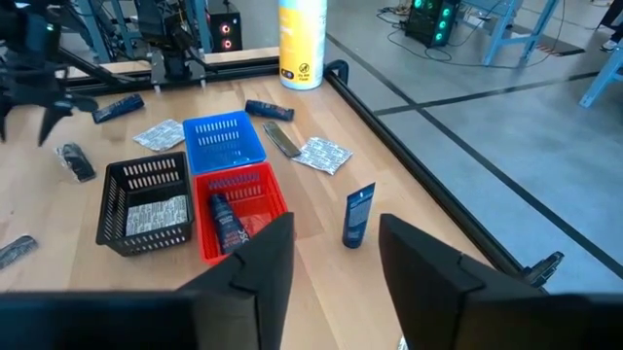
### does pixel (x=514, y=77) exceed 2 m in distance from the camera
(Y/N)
Y

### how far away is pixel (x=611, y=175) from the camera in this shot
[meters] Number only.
1.91

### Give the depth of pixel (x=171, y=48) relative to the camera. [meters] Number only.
0.72

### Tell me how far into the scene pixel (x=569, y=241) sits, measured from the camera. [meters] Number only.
1.51

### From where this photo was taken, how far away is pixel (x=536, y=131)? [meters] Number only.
2.26

